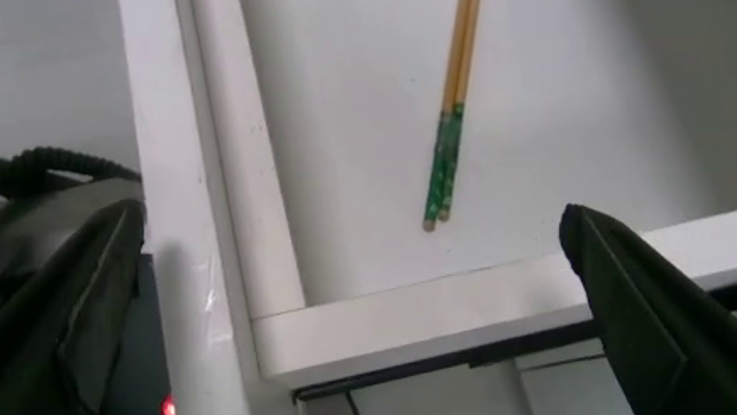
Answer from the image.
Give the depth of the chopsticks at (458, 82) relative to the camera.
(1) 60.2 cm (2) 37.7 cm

2

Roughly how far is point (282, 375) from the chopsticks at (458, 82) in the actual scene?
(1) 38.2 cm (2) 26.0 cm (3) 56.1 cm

2

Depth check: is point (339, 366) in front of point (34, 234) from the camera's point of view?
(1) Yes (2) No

1

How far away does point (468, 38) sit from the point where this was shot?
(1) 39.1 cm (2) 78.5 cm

1

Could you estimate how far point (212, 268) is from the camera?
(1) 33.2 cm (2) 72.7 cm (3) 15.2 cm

3

